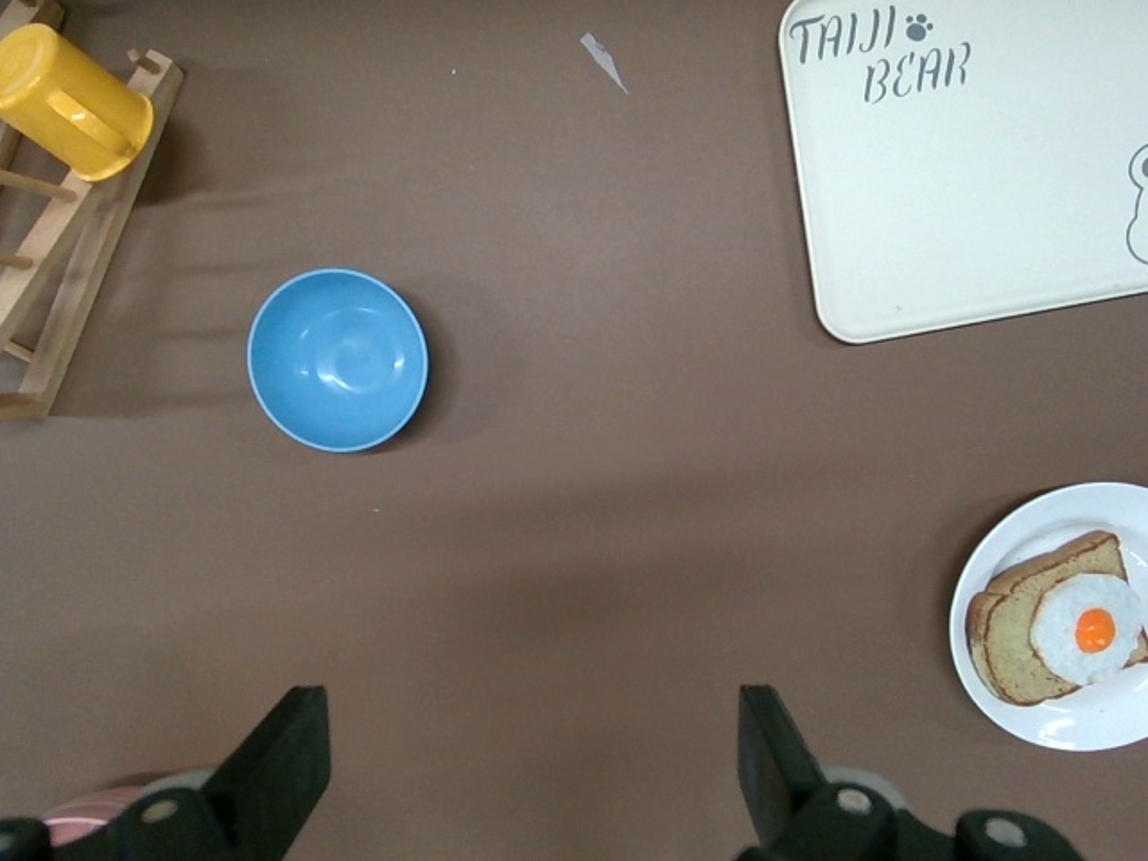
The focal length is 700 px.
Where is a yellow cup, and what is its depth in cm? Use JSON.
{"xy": [61, 99], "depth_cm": 44.8}
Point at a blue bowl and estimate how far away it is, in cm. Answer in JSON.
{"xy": [336, 348], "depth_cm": 55.0}
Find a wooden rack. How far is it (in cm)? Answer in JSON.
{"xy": [65, 250], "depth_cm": 50.8}
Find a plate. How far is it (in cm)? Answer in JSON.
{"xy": [1102, 716], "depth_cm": 55.4}
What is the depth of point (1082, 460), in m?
0.551
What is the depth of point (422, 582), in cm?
58.0
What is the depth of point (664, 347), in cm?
55.2
